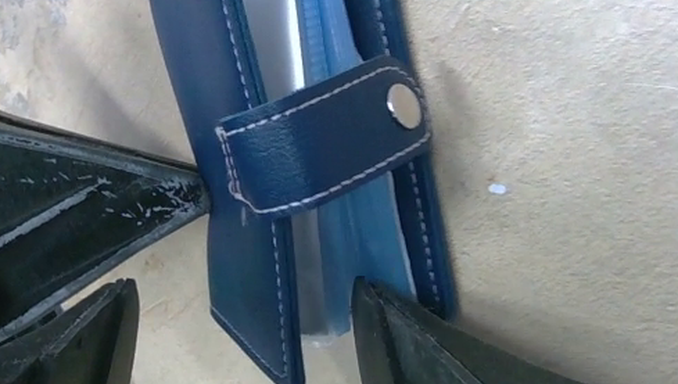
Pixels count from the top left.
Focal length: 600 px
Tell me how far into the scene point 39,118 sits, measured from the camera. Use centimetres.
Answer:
Roughly 28cm
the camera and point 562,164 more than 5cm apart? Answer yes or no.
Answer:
Yes
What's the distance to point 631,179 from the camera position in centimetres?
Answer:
Roughly 12cm
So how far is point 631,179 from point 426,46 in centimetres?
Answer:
Roughly 5cm
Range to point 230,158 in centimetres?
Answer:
Roughly 13cm
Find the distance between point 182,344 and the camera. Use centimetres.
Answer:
Roughly 23cm
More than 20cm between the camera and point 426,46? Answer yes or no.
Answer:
No
